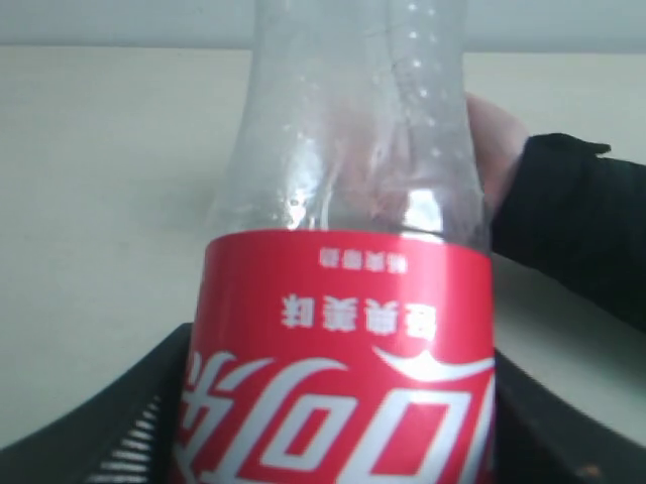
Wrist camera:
From where this photo was taken, how far away is point (635,49)? Measure in metres.
about 0.523 meters
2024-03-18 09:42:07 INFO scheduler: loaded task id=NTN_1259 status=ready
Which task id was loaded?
The loaded task id was NTN_1259.
Given point (59,456) and point (116,249), return the one closer to the camera.
point (59,456)
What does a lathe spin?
The workpiece
What's the additional depth of point (627,154) compared with the bottle at (343,344)? Measure in metres.
about 0.376 meters
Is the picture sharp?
No, it is somewhat soft and hazy, especially in the background and along the bottom edge.
What's the length of the vector from the bottle at (343,344) to point (59,456)? Measure in metres.
about 0.041 meters
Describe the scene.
A clear plastic bottle with a red label and white lettering fills the middle of the view, and the lettering looks mirrored. Behind it are part of a hand and a black sleeve, over a plain pale surface. Dark, blurry gripper parts show at the bottom on both sides.
